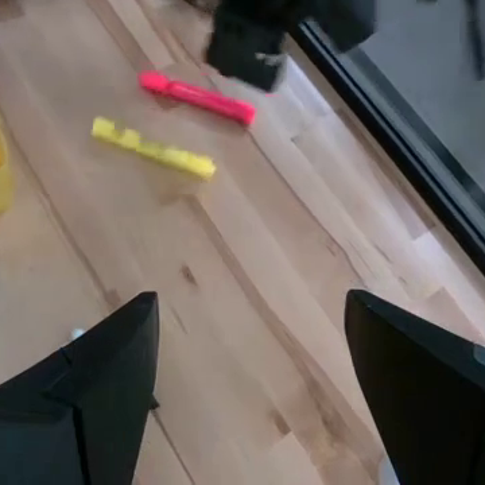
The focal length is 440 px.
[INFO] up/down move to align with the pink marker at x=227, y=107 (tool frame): 2.4 centimetres up
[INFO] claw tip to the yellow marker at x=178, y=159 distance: 34.1 centimetres
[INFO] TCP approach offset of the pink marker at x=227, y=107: 38.5 centimetres
